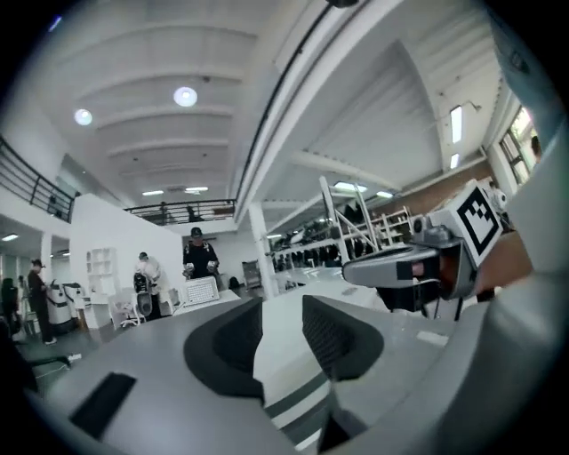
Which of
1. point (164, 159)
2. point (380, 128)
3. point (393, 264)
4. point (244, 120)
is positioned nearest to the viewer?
point (393, 264)

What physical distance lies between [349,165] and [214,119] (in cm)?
414.2

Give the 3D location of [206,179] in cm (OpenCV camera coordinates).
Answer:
(-338.8, -220.7, 528.8)

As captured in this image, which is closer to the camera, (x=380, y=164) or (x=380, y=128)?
(x=380, y=128)

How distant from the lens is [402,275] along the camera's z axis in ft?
0.303

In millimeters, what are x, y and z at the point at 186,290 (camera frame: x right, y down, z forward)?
(-1044, 663, 1189)

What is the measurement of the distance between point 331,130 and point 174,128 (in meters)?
4.632

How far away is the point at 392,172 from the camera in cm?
308.5

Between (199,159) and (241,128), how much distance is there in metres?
2.363

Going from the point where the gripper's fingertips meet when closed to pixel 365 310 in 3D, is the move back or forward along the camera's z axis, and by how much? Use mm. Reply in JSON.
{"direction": "back", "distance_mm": 50}

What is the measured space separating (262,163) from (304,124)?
3.238ft

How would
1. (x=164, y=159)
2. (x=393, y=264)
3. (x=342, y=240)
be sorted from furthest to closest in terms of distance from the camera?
(x=164, y=159)
(x=342, y=240)
(x=393, y=264)

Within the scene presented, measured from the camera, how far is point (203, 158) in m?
4.526

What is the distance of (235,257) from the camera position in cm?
519.3

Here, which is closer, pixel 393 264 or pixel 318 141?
pixel 393 264

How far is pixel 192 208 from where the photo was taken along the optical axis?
4450 millimetres

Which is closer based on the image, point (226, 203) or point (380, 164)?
point (380, 164)

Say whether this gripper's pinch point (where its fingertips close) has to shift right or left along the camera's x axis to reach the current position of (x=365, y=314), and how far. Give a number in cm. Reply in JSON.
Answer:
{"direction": "right", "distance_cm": 3.5}

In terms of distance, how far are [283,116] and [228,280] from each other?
548.3 centimetres

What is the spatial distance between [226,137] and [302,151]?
3563mm

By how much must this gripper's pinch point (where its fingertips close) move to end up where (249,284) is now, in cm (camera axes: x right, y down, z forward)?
(-139.2, 224.4, 506.1)

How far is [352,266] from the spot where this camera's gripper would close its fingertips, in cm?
7.0

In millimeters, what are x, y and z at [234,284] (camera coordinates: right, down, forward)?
(-2007, 2304, 5097)

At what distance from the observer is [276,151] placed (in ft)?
5.284

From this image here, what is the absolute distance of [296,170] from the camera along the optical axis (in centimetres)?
246.2

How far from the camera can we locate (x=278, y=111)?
4.120 feet

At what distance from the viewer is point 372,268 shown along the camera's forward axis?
0.369 feet
